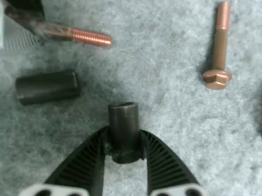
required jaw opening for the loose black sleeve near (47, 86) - 2 cm.
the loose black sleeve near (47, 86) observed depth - 11 cm.
